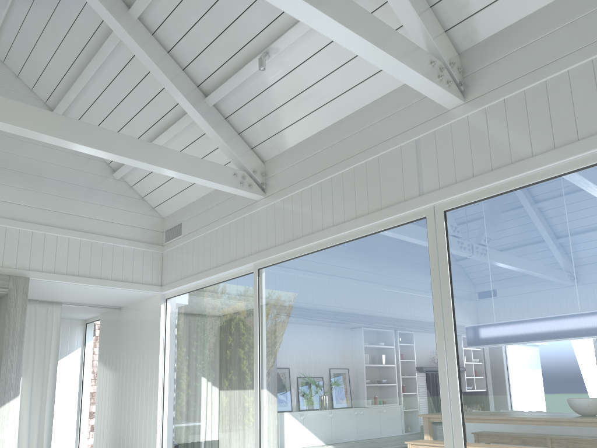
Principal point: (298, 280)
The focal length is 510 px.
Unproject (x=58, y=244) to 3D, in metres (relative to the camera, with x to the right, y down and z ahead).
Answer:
(-2.86, -0.43, 6.12)

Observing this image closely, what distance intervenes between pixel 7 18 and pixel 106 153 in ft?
8.42

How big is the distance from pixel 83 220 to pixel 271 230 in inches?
105

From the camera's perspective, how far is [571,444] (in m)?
2.89

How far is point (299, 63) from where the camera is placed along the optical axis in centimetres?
436

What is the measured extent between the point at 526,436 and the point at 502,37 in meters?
2.61

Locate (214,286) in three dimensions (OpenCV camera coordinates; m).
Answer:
(-0.99, 0.07, 6.04)

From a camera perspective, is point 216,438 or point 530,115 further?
point 216,438

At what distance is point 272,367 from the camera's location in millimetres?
4982

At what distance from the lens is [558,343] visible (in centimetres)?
301

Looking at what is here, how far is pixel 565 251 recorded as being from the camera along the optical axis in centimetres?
304

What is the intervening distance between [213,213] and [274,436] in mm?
2711

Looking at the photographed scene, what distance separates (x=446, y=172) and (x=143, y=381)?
5.06m

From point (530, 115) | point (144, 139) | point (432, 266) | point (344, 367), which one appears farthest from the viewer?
point (144, 139)

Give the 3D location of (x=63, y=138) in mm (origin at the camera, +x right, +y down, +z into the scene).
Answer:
(-1851, -1118, 4053)

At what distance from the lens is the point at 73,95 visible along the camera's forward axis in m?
5.84

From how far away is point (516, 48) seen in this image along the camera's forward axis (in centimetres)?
340

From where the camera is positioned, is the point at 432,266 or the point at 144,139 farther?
the point at 144,139

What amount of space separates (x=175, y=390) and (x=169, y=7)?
426 centimetres

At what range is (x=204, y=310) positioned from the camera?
6143 millimetres

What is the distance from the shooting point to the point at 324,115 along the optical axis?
4.66 m

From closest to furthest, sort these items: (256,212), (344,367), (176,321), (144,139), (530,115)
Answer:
(530,115), (344,367), (256,212), (144,139), (176,321)

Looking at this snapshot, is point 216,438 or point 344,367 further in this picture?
point 216,438
